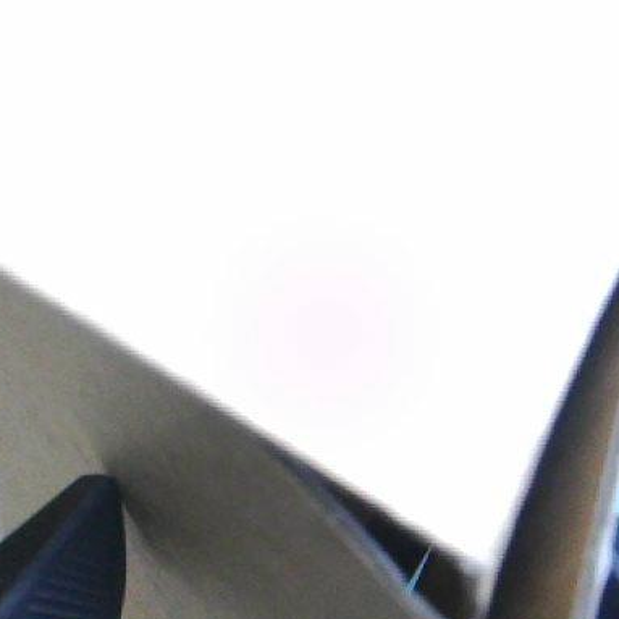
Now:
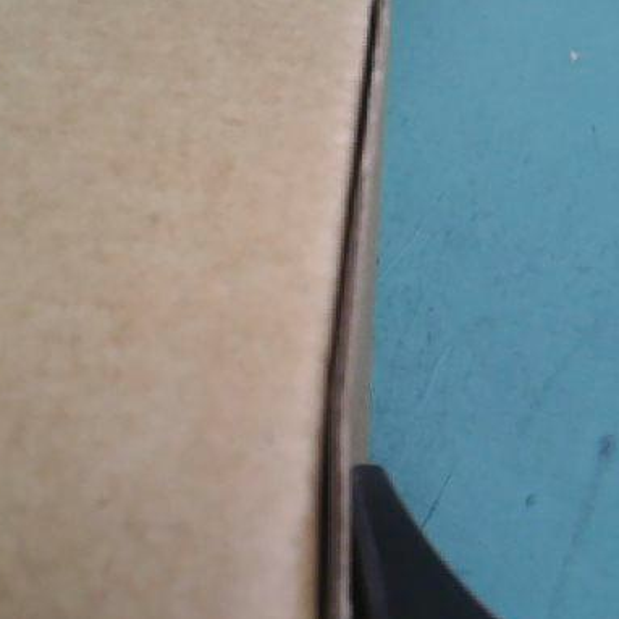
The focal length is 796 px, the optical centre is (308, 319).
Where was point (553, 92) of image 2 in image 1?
out of view
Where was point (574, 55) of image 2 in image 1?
out of view
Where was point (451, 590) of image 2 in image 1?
on the gripper
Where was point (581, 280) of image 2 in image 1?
out of view
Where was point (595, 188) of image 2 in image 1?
out of view
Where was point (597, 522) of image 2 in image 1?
out of view
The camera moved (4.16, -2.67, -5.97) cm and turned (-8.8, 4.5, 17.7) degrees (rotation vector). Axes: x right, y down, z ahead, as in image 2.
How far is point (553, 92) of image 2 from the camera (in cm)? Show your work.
Match in image 1: out of view, so can't triangulate
Depth ≈ 37.2 cm
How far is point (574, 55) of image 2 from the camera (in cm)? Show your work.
Match in image 1: out of view, so can't triangulate
Depth ≈ 37.9 cm
